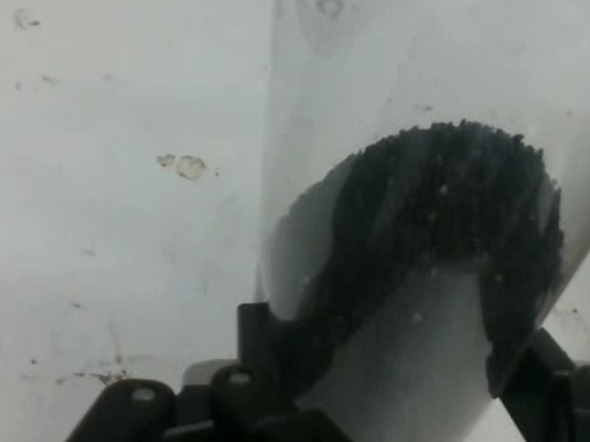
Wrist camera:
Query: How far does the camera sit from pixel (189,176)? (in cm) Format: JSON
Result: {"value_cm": 32.6}
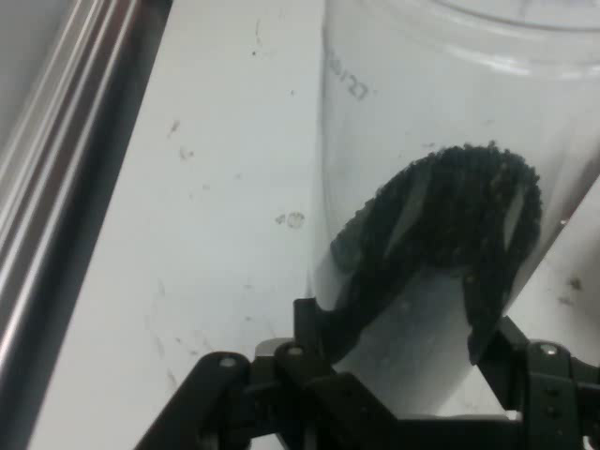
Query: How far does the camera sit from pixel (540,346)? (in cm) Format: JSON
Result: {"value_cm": 14.1}
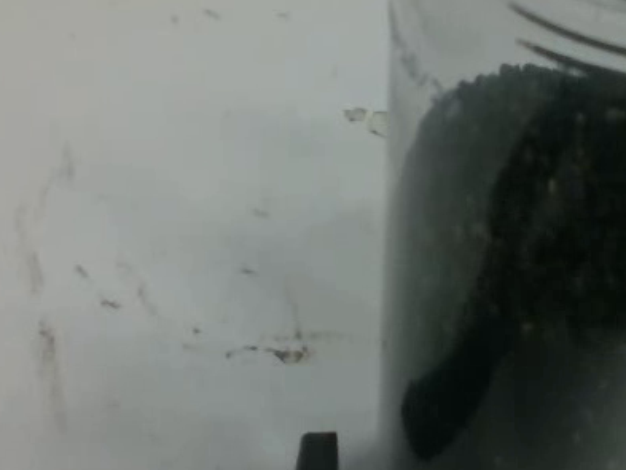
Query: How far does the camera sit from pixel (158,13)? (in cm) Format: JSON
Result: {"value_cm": 36.7}
